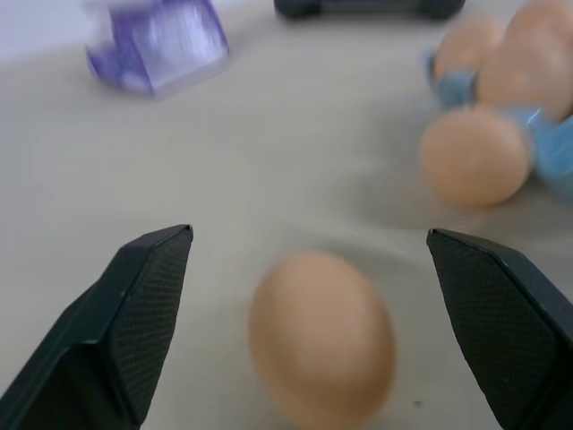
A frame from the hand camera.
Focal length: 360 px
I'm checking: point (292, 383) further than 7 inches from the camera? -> no
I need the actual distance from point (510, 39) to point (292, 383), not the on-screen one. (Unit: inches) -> They're about 7.1 inches apart.
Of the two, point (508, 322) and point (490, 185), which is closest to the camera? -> I'd say point (508, 322).
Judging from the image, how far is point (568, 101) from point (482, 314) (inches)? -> About 5.2 inches, straight-line.
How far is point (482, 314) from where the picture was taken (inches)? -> That's 2.9 inches.
